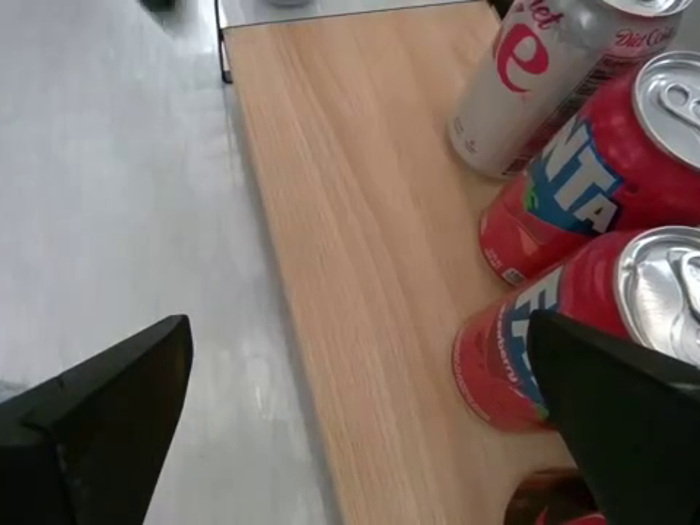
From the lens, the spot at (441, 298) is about 271 mm away.
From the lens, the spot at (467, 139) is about 287 mm away.
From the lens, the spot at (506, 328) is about 210 mm away.
